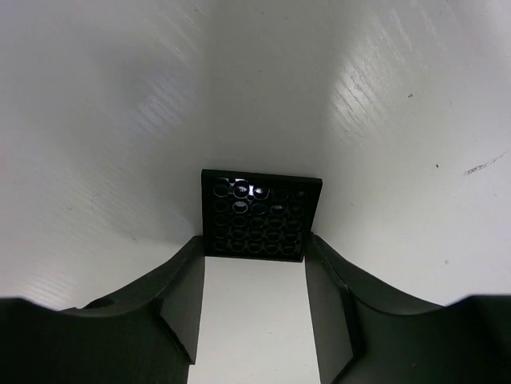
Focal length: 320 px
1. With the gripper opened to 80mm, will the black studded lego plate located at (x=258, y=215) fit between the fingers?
yes
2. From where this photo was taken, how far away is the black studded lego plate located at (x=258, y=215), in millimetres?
135mm
